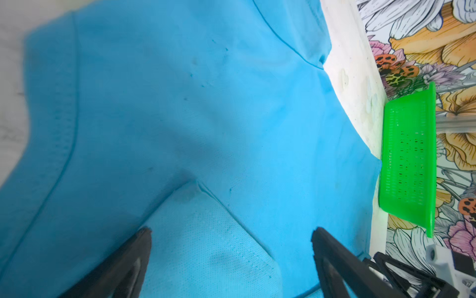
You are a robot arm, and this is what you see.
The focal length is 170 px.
Input: Project the fingertip-to-cloth @ (172, 93) vector onto the approach axis: how long is it, in metres? Return JSON.
Output: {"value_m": 0.045}
Input: sideways move needed to align with the cloth @ (172, 93), in metres? Return JSON. Count right as positive.
Output: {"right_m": -0.036}
Input: If I want the jaws centered on the cloth @ (172, 93) vertically in the wrist view, how far up or down do I go, in metres? Return JSON. Count up as positive.
Output: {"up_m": 0.067}
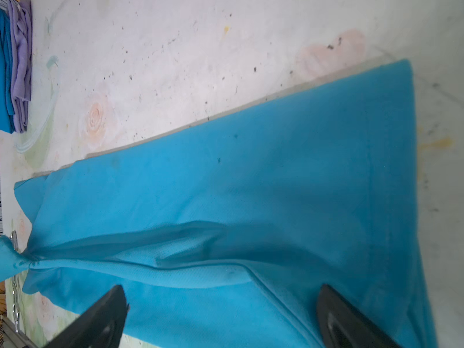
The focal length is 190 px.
Input: Project the fingertip-to-cloth @ (264, 204) vector onto the approach axis: how long is it, in metres? Return JSON.
Output: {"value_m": 0.052}
Input: sideways move needed to align with the cloth @ (264, 204), in metres? Return JSON. Positive means right.
Output: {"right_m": 0.031}
Input: If I want the jaws centered on the cloth @ (264, 204) vertically in the wrist view, how far up or down do I go, in metres? Return JSON. Count up as positive.
Output: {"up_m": 0.014}
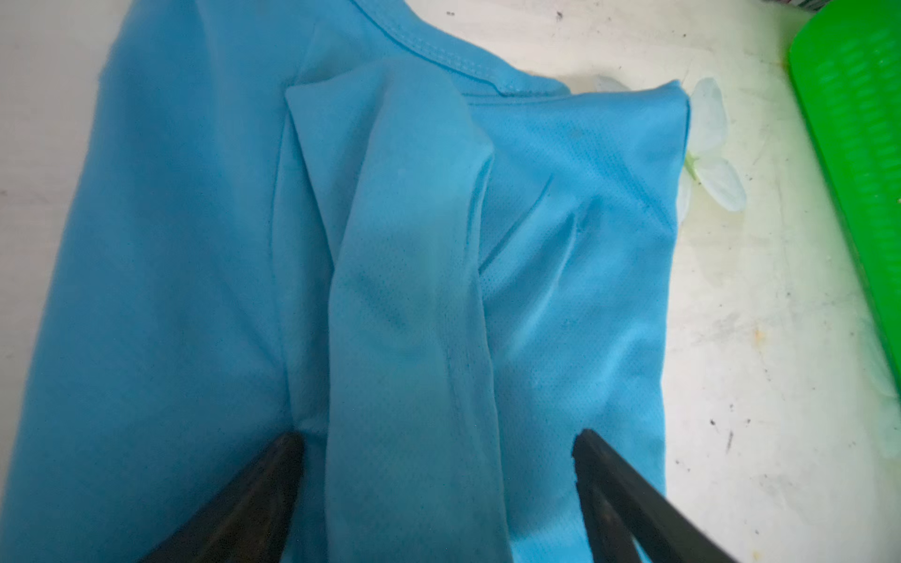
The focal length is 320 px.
Input: Project the fingertip-to-cloth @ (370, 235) vector onto the approach axis: how long is it, in metres? Return JSON.
Output: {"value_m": 0.027}
Input: sideways move needed to align with the cloth, in metres? Return JSON. Count right as positive.
Output: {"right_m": -0.019}
Input: If I want the jaws centered on the cloth vertically in the wrist view, how far up or down do I go, in metres? Return JSON. Use signs: + is up.
Output: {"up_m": 0.054}
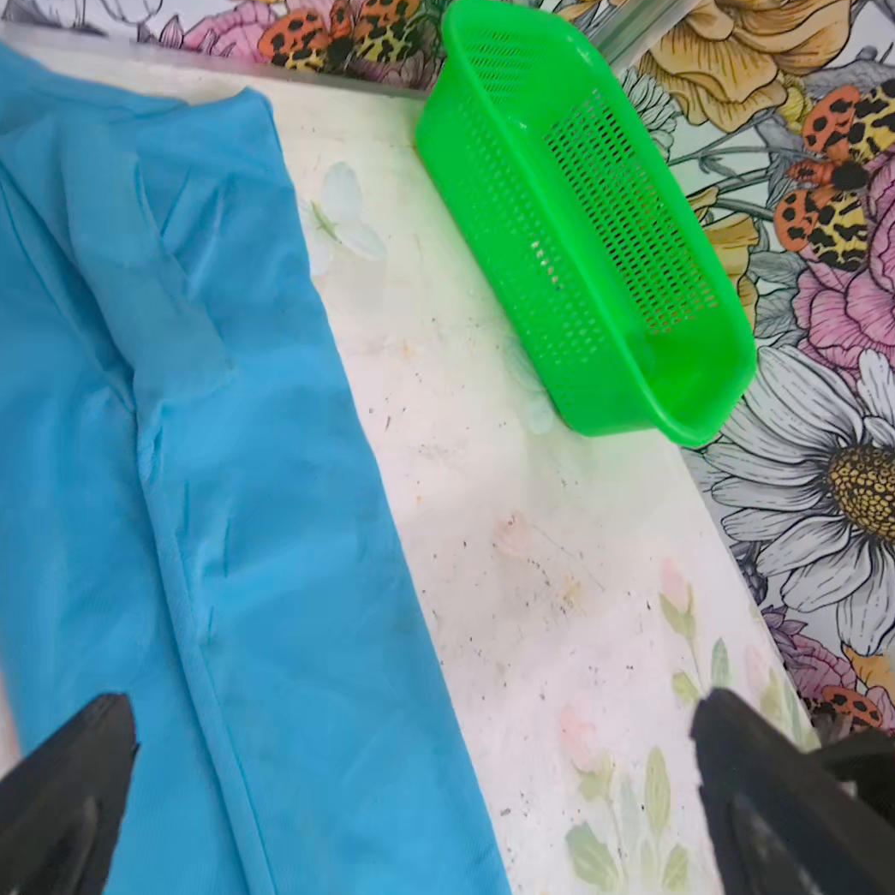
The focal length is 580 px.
Input: Project the fingertip-to-cloth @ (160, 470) vector onto the approach axis: how long is it, in metres? Return JSON.
Output: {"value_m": 0.174}
Input: sideways move needed to align with the cloth, in metres? Return JSON. Use signs: + is right.
Output: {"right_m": -0.120}
